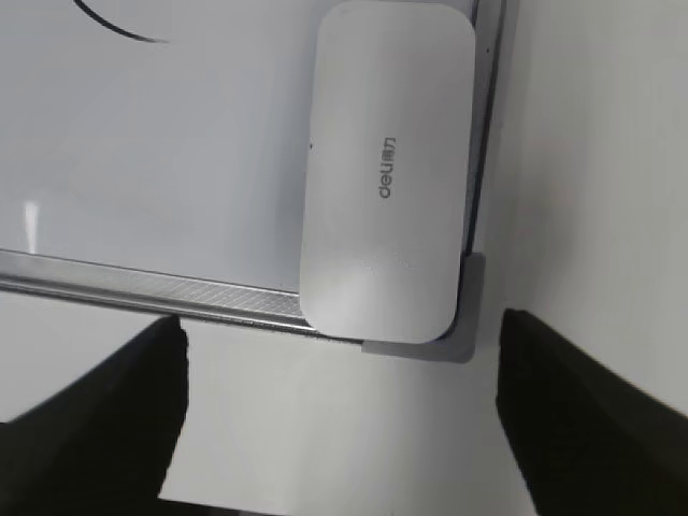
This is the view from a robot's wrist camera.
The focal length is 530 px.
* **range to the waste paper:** not visible
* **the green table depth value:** not in frame
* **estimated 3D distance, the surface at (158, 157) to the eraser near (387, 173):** 4.1 inches
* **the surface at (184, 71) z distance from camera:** 9.5 inches
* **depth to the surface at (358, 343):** 9.5 inches
